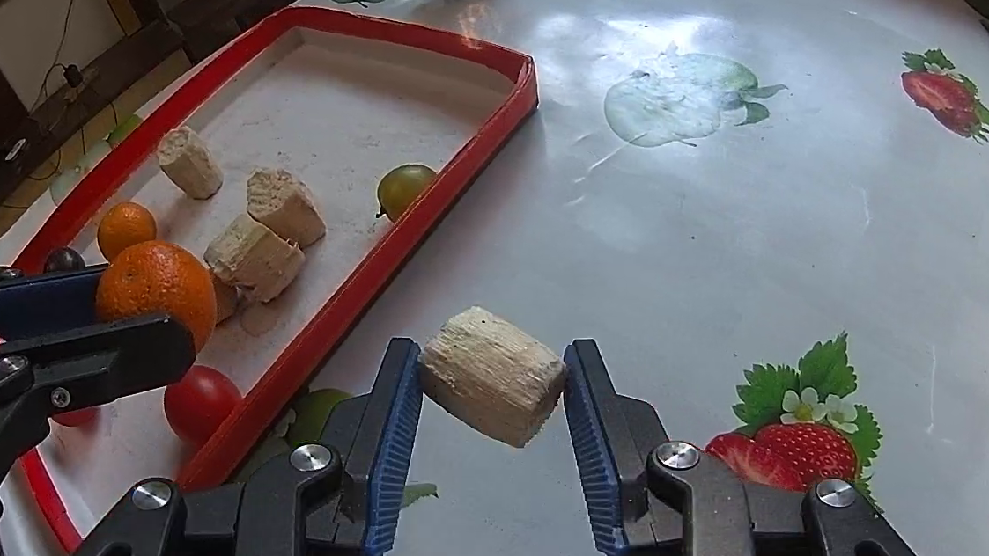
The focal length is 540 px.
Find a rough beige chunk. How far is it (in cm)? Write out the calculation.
Location: (482, 369)
Edges: (434, 337), (549, 413)
Size in pixels = sqrt((549 - 434)^2 + (413 - 337)^2) = 138 px
Actual size ≈ 3.0 cm
Distance = focal length * actual size / size in pixels = 540 * 3.0 / 138 = 11.7 cm
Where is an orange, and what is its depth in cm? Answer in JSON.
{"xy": [154, 274], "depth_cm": 12.2}
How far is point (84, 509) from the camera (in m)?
0.161
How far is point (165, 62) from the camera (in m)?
1.491
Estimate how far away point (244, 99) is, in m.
0.329
